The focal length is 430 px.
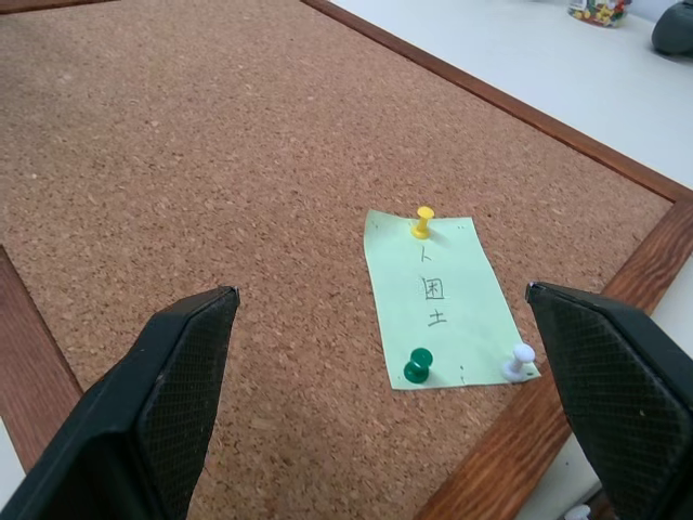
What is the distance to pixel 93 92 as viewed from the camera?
0.218 m

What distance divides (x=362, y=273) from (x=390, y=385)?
4.5cm

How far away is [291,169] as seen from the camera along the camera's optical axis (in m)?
0.196

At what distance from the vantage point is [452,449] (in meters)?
0.122

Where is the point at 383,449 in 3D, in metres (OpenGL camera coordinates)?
(0.012, -0.053, -0.119)

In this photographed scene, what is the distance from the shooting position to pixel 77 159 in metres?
0.183

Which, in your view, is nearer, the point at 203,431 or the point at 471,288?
the point at 203,431

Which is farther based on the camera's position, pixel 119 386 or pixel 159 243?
pixel 159 243

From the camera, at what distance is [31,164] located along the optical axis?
177 millimetres

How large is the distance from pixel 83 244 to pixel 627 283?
212 mm

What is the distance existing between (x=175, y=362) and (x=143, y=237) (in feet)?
0.344

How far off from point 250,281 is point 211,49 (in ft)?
0.621

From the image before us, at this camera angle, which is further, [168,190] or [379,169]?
[379,169]

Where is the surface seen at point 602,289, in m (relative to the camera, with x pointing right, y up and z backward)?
(0.105, -0.012, -0.170)

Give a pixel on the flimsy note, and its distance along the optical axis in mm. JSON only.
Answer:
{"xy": [444, 304], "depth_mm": 156}

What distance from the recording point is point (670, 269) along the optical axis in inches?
7.17

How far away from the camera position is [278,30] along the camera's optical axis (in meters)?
0.299

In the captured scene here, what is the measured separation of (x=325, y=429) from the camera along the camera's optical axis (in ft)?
0.396
